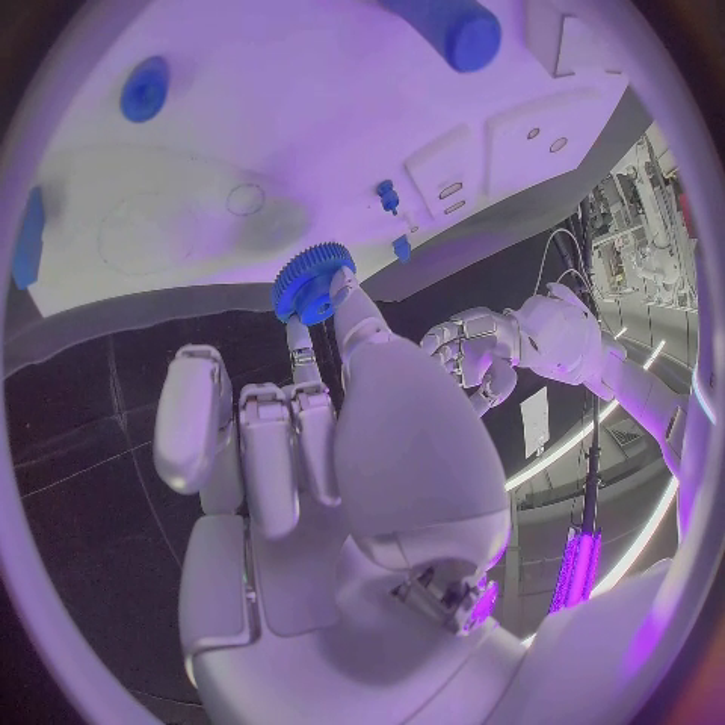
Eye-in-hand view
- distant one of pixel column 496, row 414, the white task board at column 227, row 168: pixel column 496, row 414
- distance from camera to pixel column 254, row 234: 128 millimetres
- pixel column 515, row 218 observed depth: 270 millimetres
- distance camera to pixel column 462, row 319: 238 millimetres
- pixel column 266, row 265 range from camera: 173 millimetres
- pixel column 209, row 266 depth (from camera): 130 millimetres
